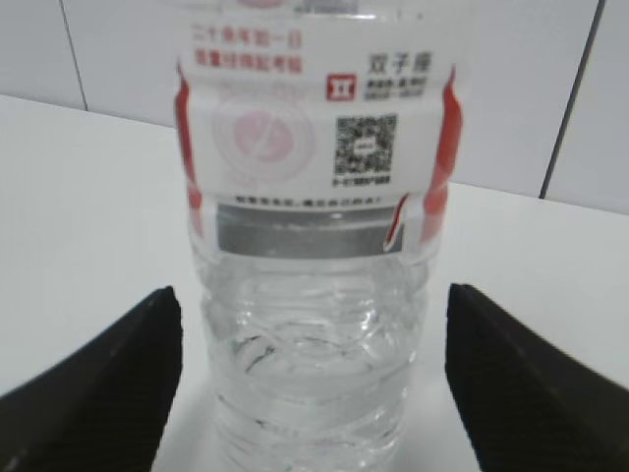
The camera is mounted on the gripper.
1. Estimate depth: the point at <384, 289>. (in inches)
9.5 inches
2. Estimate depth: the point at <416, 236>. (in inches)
11.5 inches
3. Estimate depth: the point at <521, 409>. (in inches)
3.2 inches
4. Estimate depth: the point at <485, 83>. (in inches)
12.2 inches
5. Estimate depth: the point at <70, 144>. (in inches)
15.8 inches
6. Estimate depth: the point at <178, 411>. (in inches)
7.5 inches
